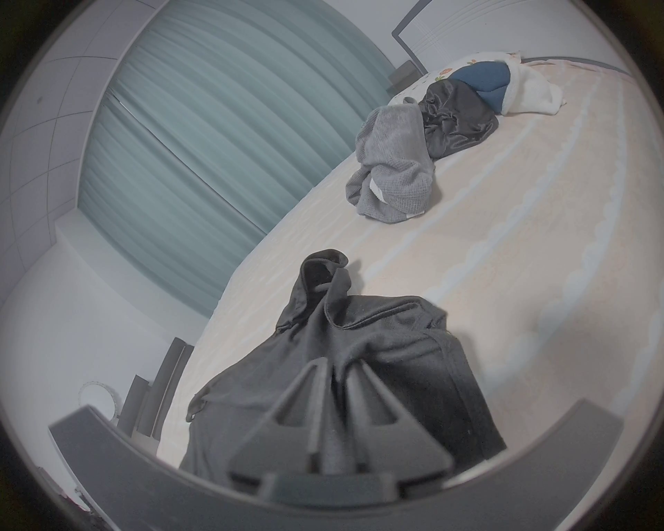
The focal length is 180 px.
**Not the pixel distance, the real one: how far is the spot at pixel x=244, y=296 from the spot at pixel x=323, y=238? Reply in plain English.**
The distance of the spot at pixel x=244, y=296 from the spot at pixel x=323, y=238 is about 15.0 inches.

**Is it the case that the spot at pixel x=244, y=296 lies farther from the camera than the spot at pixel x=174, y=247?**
No.

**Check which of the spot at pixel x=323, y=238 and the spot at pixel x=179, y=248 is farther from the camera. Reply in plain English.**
Given the spot at pixel x=323, y=238 and the spot at pixel x=179, y=248, the farther one from the lens is the spot at pixel x=179, y=248.

